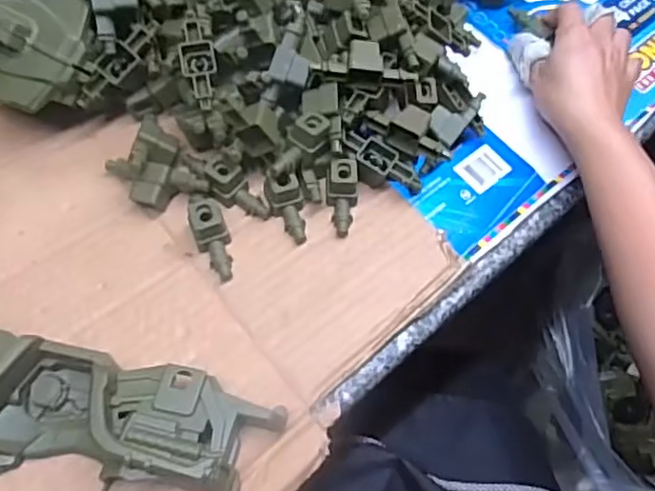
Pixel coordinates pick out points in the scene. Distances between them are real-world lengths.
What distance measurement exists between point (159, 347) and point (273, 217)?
0.101 m

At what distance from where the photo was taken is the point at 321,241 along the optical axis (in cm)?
38.8

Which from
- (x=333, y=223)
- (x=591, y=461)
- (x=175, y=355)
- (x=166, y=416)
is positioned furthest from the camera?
(x=591, y=461)

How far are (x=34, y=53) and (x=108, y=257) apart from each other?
0.129m

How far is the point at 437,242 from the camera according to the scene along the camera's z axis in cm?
39.1

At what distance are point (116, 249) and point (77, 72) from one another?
0.110 metres

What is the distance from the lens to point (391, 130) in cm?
39.5

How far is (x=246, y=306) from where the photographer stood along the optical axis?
14.56 inches

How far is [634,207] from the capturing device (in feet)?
1.102

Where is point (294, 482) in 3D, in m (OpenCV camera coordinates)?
(-0.015, 0.119, 0.325)

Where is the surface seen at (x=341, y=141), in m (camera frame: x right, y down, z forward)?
(0.010, -0.066, 0.383)

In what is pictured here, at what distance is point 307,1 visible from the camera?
41.6 cm

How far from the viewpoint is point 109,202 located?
402 millimetres

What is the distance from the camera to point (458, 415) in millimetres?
517

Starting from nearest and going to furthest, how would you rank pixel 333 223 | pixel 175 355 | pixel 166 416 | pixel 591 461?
pixel 166 416, pixel 175 355, pixel 333 223, pixel 591 461

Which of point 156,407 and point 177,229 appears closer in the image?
point 156,407

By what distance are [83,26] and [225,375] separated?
224mm

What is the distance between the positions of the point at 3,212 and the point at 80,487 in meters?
0.173

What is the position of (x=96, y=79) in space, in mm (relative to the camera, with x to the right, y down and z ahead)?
(-141, -104, 394)

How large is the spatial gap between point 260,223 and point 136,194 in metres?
0.075

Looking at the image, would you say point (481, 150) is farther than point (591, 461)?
No

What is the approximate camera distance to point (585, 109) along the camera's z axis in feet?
1.231
